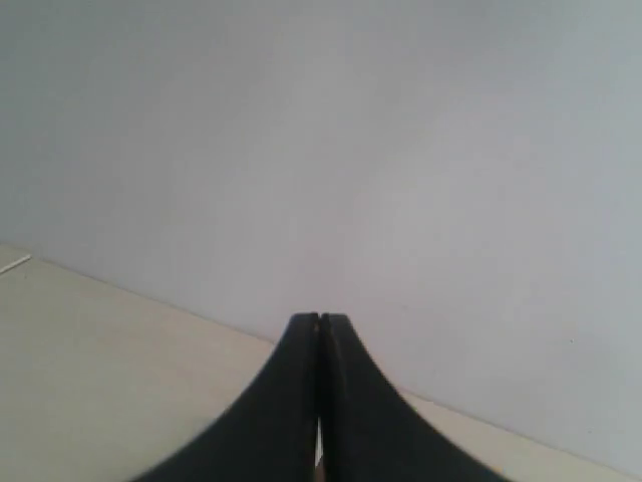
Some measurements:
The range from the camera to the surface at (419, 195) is 0.632 metres.
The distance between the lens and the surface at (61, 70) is 0.616 metres.
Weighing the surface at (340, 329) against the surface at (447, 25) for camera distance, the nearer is the surface at (340, 329).
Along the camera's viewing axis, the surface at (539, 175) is 0.610 metres out.
